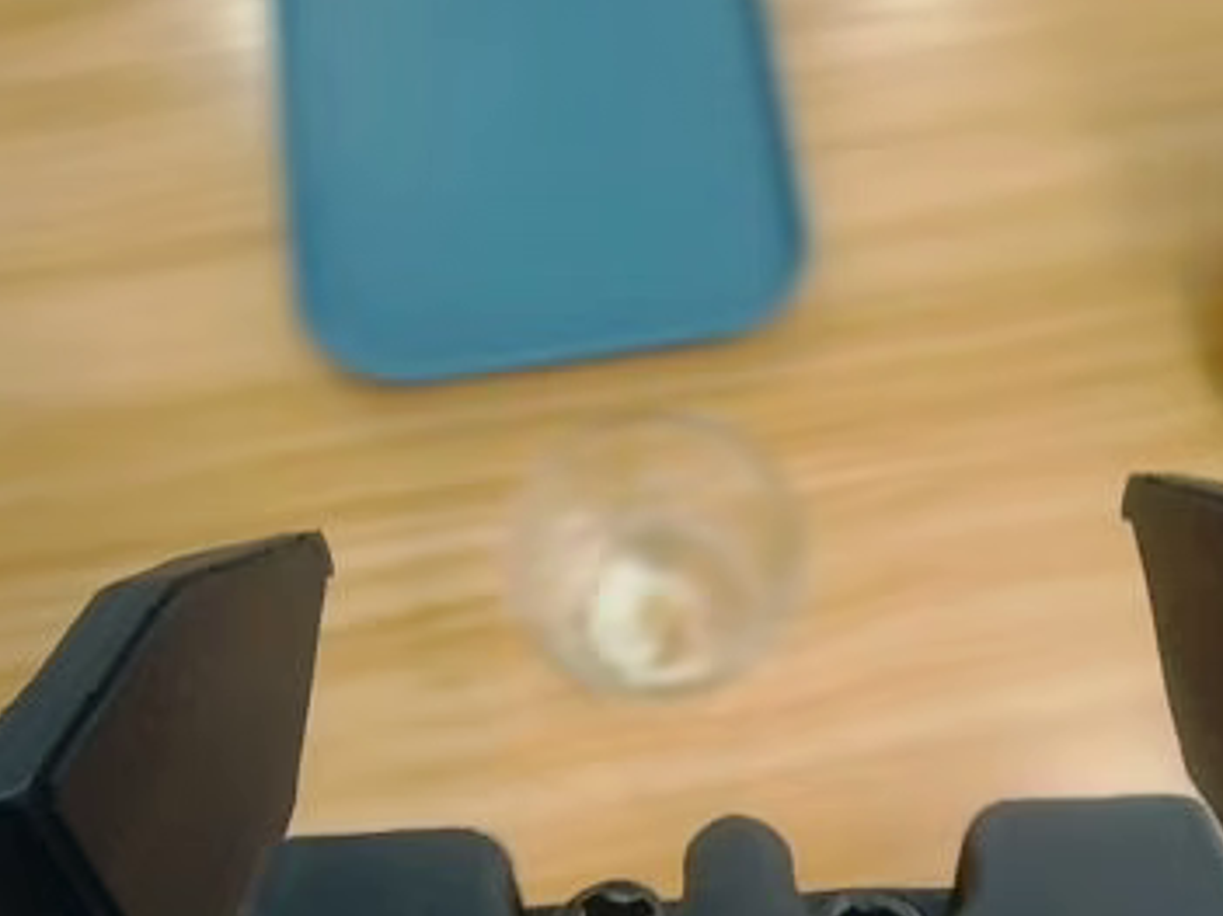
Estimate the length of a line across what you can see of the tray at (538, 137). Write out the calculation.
Physical span ≈ 16.8 cm
Edge pixels: (283, 92), (763, 32)
Span in pixels = √((763 - 283)² + (92 - 32)²) = 484 px
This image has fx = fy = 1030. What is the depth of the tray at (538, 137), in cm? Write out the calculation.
Distance from the camera = focal length × physical span / span in pixels = 1030 × 16.8 / 484 = 35.8 cm
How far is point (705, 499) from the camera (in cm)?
33.5
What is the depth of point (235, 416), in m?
0.336
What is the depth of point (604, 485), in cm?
33.5
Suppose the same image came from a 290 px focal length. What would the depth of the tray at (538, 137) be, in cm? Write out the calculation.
Distance from the camera = focal length × physical span / span in pixels = 290 × 16.8 / 484 = 10.1 cm
